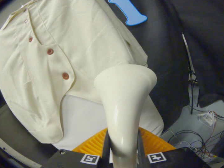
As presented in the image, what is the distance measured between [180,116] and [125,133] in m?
1.097

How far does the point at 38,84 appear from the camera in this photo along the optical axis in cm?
18.3

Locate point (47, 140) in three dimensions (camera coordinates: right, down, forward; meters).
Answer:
(-0.179, 0.163, 0.191)

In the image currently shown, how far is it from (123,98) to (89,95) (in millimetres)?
105

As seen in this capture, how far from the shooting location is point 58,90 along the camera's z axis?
198 mm

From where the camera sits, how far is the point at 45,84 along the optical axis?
18.5 cm

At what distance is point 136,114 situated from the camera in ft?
0.385

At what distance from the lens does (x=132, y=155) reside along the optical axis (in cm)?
9.5

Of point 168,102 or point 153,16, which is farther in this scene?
point 168,102

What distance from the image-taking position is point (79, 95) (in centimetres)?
20.7

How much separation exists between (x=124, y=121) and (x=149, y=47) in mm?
597

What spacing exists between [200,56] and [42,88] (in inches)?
37.15

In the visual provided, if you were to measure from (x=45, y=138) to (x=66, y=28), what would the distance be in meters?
0.306

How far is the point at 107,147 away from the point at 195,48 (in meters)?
0.876

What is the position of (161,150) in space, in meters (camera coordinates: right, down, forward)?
(0.045, 0.073, 0.070)

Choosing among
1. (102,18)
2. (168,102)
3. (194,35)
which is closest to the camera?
(102,18)

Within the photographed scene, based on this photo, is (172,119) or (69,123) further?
(172,119)

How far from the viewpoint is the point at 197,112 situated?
780 mm

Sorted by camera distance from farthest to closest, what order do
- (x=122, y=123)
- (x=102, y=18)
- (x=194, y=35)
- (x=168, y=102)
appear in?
1. (x=168, y=102)
2. (x=194, y=35)
3. (x=102, y=18)
4. (x=122, y=123)

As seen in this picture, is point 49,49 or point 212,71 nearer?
point 49,49

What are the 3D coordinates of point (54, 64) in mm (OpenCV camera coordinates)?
(-121, -46, 188)

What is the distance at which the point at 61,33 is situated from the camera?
183 millimetres

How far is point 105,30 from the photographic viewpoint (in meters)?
0.186
